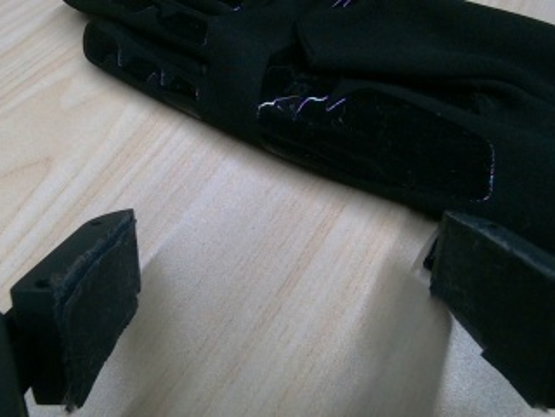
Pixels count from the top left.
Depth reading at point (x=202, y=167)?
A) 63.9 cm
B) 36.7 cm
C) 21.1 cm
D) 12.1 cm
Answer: D
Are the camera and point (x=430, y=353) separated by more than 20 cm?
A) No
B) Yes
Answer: A
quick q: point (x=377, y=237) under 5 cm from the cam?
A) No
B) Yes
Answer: A
